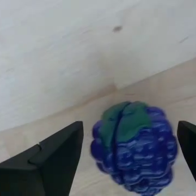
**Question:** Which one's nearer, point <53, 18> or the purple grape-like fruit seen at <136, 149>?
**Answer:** purple grape-like fruit seen at <136, 149>

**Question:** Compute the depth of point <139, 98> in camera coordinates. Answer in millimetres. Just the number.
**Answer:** 123

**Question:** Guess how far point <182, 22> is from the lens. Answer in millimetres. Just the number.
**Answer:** 112

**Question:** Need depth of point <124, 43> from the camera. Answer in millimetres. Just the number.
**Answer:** 117

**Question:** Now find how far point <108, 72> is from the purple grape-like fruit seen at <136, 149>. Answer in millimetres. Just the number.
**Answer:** 57

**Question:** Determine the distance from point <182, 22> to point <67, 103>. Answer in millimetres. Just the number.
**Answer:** 95

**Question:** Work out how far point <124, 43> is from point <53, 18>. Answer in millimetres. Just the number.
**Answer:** 49

